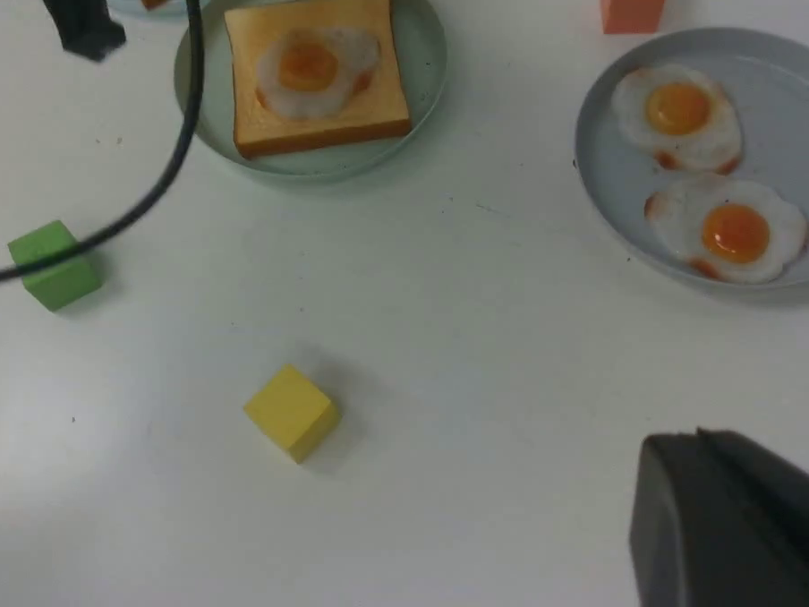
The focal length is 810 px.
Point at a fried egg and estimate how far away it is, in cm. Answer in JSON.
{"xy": [672, 106], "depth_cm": 51.6}
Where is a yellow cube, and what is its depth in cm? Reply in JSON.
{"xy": [291, 408], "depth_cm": 43.1}
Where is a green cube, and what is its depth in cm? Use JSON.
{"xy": [68, 281], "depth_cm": 49.1}
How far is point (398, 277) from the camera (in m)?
0.497
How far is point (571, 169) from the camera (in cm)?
51.8
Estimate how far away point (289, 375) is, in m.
0.438
